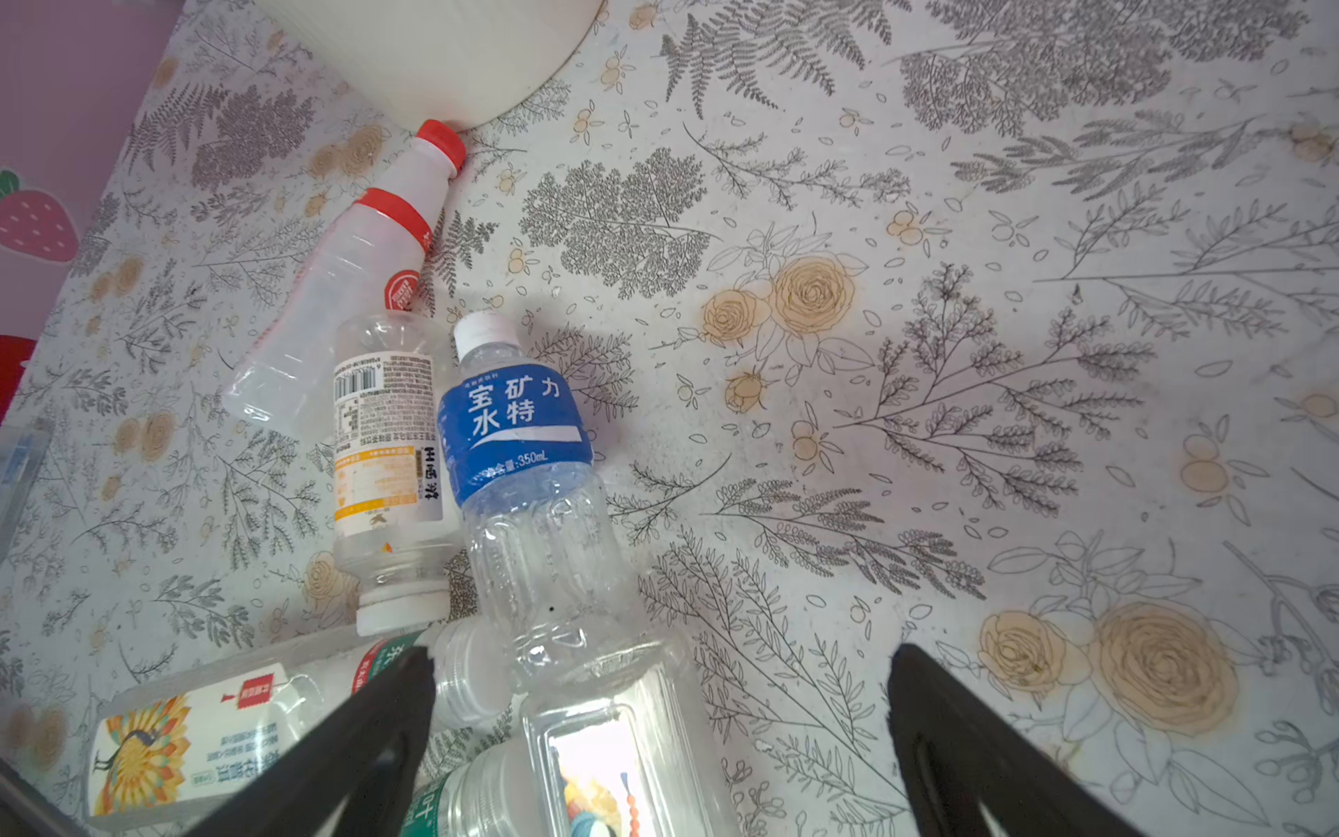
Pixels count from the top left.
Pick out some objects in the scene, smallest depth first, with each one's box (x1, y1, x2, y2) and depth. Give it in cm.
blue label water bottle: [438, 312, 646, 691], 20.6 cm
white bottle red cap: [454, 310, 520, 359], 23.4 cm
white round container: [257, 0, 601, 130], 29.0 cm
white bottle red cap: [416, 119, 467, 173], 30.5 cm

